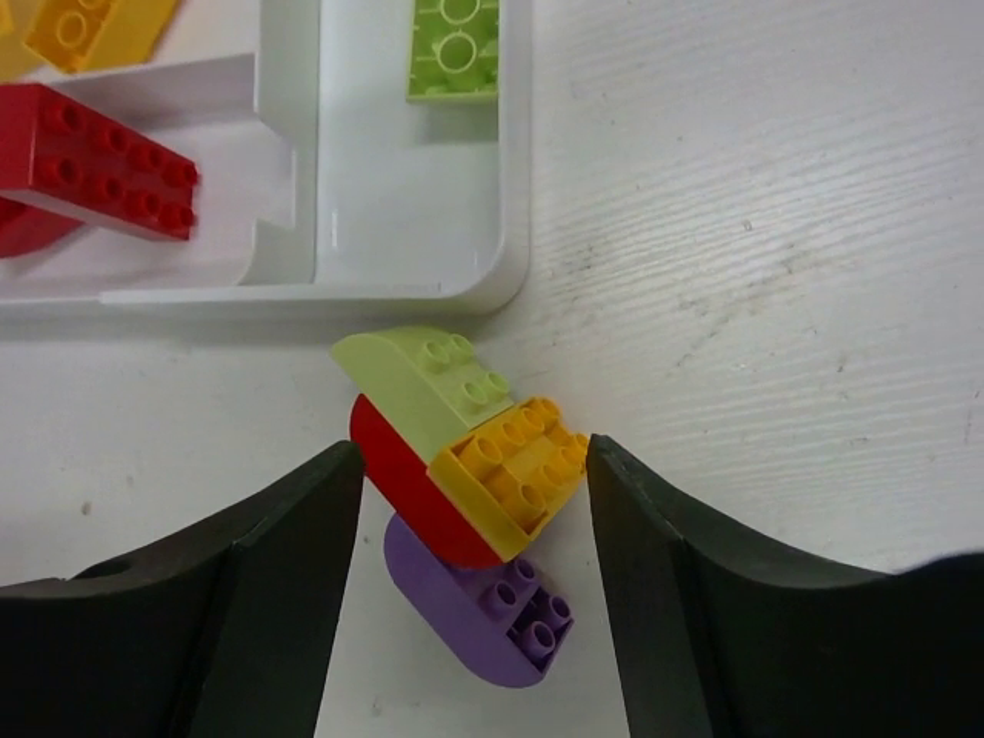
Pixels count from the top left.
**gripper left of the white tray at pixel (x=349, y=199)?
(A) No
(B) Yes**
(A) No

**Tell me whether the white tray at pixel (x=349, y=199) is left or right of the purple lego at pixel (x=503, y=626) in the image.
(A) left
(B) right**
(A) left

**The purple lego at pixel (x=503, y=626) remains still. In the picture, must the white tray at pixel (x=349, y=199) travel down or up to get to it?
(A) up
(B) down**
(B) down

